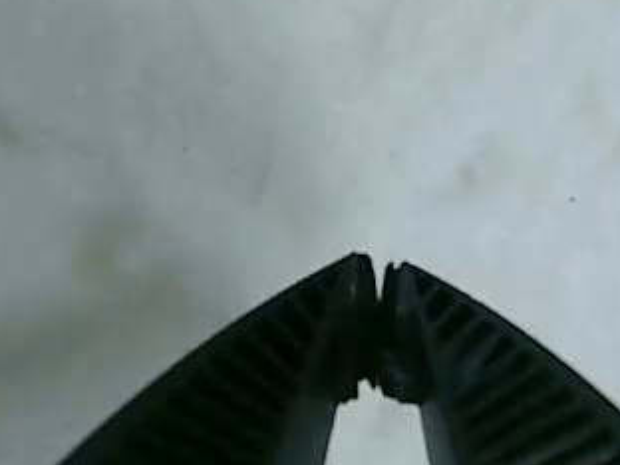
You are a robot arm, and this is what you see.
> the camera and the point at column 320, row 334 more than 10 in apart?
no
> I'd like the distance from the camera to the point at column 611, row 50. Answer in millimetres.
around 205 mm
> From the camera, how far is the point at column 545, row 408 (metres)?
around 0.100 m
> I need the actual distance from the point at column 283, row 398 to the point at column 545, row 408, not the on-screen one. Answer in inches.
around 1.2 in
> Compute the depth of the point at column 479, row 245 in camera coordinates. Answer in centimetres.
around 19.9 cm
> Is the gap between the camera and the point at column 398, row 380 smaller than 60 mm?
no
